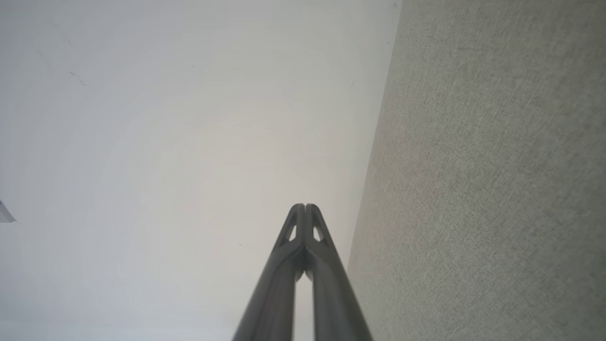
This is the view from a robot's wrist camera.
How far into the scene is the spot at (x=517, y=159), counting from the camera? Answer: The estimated depth of the spot at (x=517, y=159) from the camera is 135 millimeters.
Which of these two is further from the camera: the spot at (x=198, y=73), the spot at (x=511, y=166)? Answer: For the spot at (x=198, y=73) versus the spot at (x=511, y=166), the deeper object is the spot at (x=198, y=73).
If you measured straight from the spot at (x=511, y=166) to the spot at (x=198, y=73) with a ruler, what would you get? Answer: The distance separating the spot at (x=511, y=166) and the spot at (x=198, y=73) is roughly 472 millimeters.
